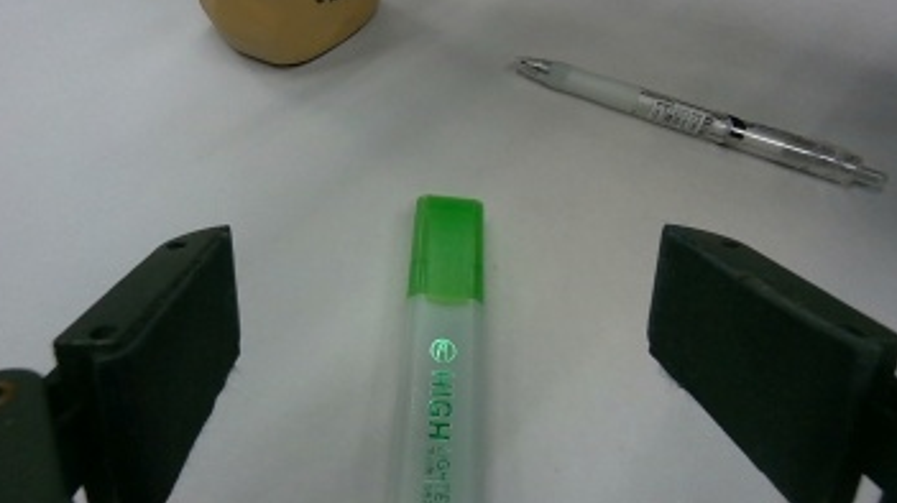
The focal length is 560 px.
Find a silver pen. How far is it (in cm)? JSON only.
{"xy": [824, 159], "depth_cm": 21.6}
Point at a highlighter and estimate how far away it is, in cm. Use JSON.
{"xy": [440, 483], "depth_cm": 14.1}
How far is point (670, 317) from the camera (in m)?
0.094
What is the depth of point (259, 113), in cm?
23.2
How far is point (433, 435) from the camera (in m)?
0.147
